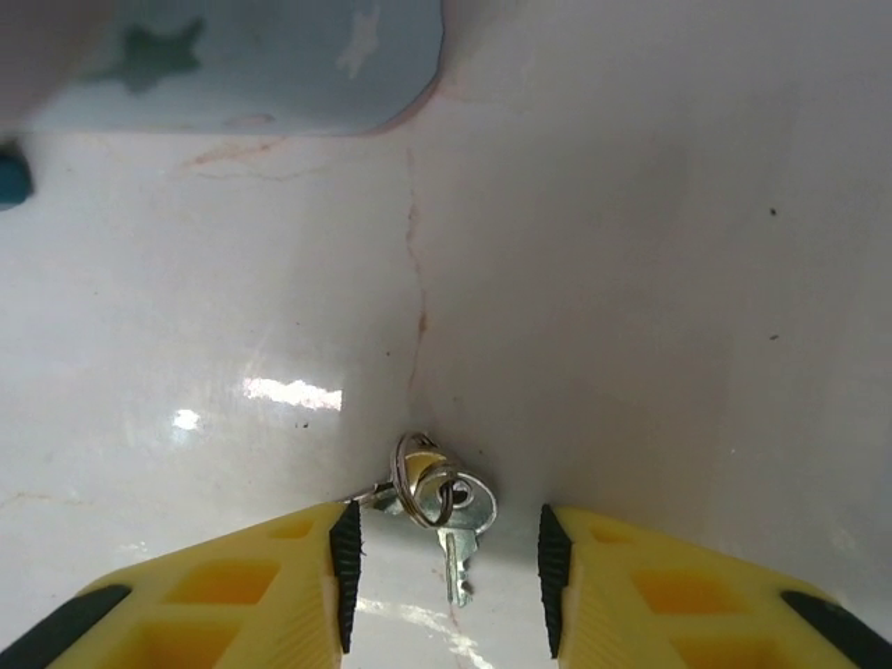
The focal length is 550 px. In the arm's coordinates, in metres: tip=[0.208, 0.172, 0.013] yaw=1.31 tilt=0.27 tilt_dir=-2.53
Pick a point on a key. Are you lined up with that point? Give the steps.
Key: pixel (456, 514)
Where the gripper would land: (451, 529)
Error right in the image: about 0.000 m
Error up in the image: about 0.002 m
Image right, in the arm's axes = (cos(yaw), sin(yaw)) = (cos(1.31), sin(1.31)) = (0.258, 0.966)
Image up, in the arm's axes = (-sin(yaw), cos(yaw)) = (-0.966, 0.258)
Move = error right * image right + error up * image up = 0.000 * (0.258, 0.966) + 0.002 * (-0.966, 0.258) = (-0.002, 0.001) m
Goal = tip + move = (0.208, 0.172) + (-0.002, 0.001) = (0.206, 0.173) m
Length of the move = sqrt((-0.002)^2 + 0.001^2) = 0.002 m
Lined up (within 0.02 m)? 0.002 < 0.02, so yes
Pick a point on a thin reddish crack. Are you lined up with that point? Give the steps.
Thin reddish crack: pixel (416, 266)
Where the gripper would land: (451, 529)
Error right in the image: about -0.007 m
Error up in the image: about 0.045 m
Image right, in the arm's axes = (cos(yaw), sin(yaw)) = (cos(1.31), sin(1.31)) = (0.258, 0.966)
Image up, in the arm's axes = (-sin(yaw), cos(yaw)) = (-0.966, 0.258)
Move = error right * image right + error up * image up = -0.007 * (0.258, 0.966) + 0.045 * (-0.966, 0.258) = (-0.045, 0.005) m
Goal = tip + move = (0.208, 0.172) + (-0.045, 0.005) = (0.163, 0.177) m
Length of the move = sqrt((-0.045)^2 + 0.005^2) = 0.045 m
Lined up (within 0.02 m)? 0.045 >= 0.02, so no
